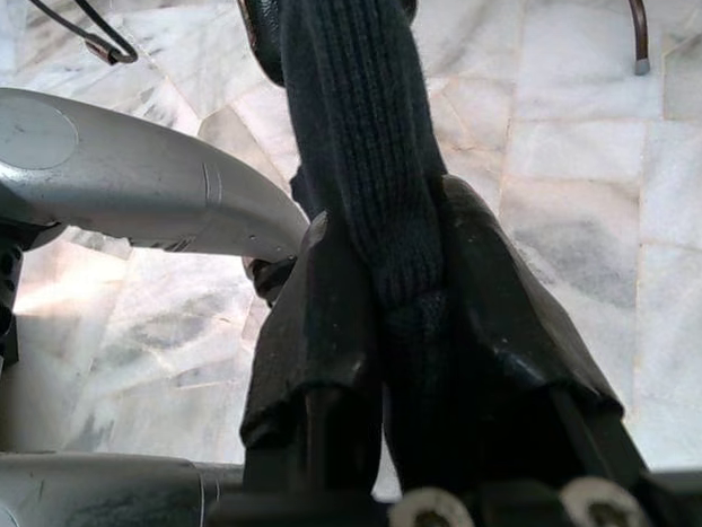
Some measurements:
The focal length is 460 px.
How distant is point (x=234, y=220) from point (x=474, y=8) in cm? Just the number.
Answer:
99.3
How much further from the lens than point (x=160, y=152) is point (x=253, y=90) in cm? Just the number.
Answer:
78.7
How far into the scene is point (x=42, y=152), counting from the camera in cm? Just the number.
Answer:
25.8
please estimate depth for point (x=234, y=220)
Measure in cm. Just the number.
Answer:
38.3
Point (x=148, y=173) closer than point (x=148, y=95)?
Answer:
yes
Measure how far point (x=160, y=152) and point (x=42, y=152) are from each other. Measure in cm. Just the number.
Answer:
7.5
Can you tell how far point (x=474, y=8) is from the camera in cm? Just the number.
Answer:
108.3
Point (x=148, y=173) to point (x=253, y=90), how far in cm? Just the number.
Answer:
88.4
